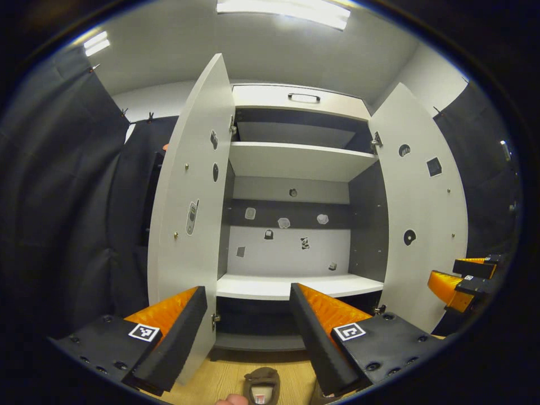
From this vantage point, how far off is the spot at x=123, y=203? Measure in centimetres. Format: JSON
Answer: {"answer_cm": 71.7}
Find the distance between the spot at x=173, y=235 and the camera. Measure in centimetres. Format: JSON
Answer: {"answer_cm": 19.2}
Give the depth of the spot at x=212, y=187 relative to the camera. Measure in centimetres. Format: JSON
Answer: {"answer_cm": 36.6}
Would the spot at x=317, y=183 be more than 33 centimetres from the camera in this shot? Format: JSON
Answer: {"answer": true}
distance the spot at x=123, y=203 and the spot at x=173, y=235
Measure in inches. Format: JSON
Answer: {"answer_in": 32.9}
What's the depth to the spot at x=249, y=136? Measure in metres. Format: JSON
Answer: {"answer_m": 0.772}
